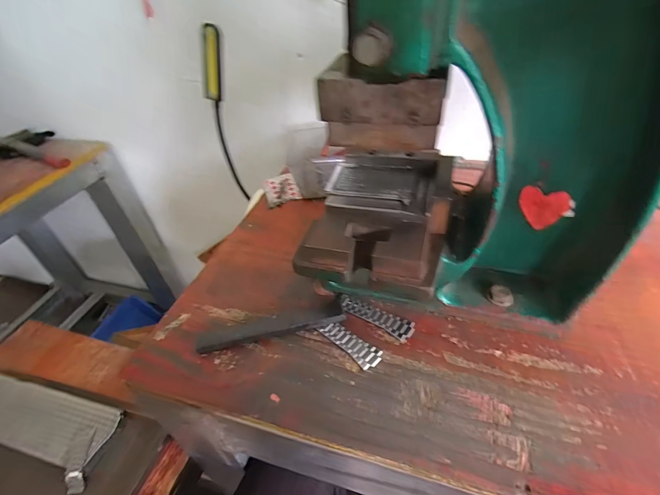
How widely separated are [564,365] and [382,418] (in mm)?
173

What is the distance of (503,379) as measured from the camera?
31.1 centimetres

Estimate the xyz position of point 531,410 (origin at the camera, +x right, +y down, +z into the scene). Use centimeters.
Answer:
(16.5, 13.4, 29.0)

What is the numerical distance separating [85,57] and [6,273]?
1087 millimetres

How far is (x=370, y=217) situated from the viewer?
339mm

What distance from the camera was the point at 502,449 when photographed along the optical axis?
271 millimetres

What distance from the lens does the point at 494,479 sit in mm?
258

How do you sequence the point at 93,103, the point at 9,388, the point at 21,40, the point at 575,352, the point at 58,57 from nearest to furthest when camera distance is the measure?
the point at 575,352 < the point at 9,388 < the point at 21,40 < the point at 58,57 < the point at 93,103

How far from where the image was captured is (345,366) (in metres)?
0.34

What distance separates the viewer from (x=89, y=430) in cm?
52.4

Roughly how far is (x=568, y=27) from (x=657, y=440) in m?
0.30

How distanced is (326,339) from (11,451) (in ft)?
1.84

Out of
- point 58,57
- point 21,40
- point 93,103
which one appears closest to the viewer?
point 21,40

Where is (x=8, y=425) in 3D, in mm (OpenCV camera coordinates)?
(-492, 272, 541)

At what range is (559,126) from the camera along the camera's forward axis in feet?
0.91

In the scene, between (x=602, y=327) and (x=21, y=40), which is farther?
(x=21, y=40)

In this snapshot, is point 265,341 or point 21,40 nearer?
point 265,341

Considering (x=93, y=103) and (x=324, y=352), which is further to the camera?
(x=93, y=103)

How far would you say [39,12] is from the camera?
78.6 centimetres

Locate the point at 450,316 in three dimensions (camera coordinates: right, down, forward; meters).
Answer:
(0.125, 0.072, 0.366)

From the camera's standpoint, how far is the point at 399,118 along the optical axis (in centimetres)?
28.6

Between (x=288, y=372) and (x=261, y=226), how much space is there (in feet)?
0.80

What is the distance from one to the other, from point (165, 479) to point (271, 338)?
0.982 feet
